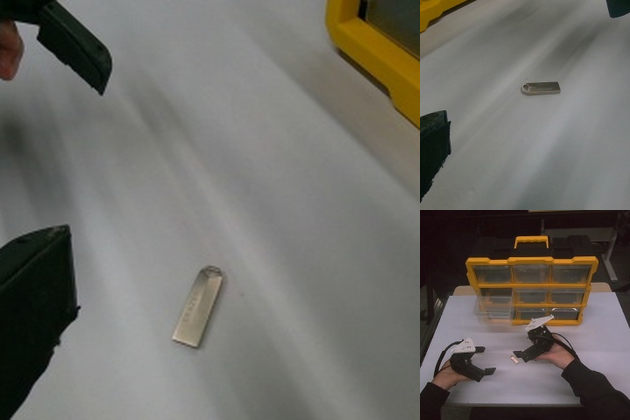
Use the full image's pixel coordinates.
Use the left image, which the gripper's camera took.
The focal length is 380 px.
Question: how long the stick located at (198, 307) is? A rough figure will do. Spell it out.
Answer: Four centimetres

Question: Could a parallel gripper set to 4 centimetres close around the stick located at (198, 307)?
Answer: Yes

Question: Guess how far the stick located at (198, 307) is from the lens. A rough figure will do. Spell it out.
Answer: Eighteen centimetres

